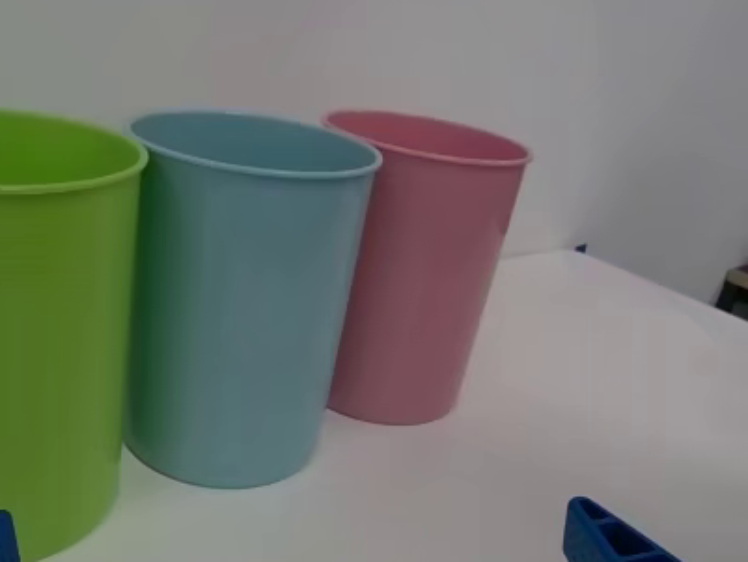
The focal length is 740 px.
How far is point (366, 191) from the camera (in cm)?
44.0
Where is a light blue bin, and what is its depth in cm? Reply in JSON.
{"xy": [245, 264], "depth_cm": 41.7}
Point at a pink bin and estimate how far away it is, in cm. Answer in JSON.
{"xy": [439, 217], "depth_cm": 51.7}
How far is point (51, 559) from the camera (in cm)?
41.5
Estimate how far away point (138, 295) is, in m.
0.452
